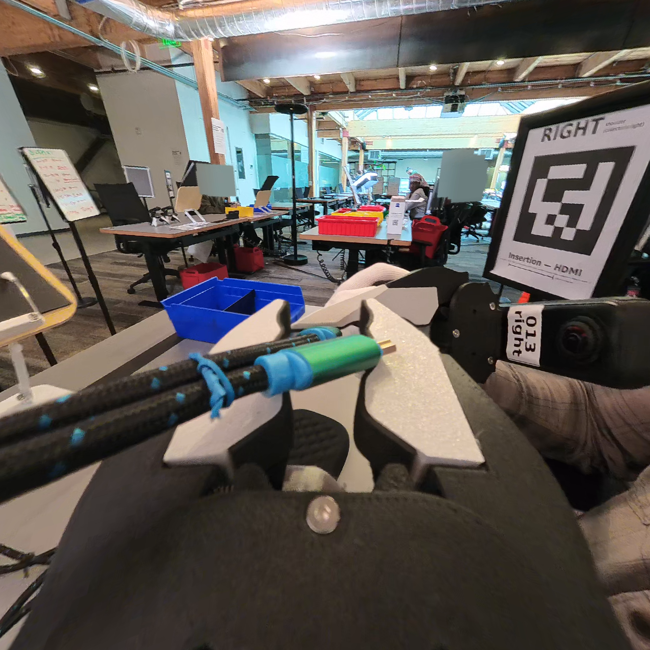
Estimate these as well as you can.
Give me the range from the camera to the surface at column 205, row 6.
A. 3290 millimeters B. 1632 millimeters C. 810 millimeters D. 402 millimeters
A
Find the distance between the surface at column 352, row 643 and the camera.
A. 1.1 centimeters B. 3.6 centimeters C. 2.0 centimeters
B
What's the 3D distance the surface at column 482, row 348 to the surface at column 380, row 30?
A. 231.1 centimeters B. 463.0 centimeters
B
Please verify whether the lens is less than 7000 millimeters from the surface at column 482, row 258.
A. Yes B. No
A
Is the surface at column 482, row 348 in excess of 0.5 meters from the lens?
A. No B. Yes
A
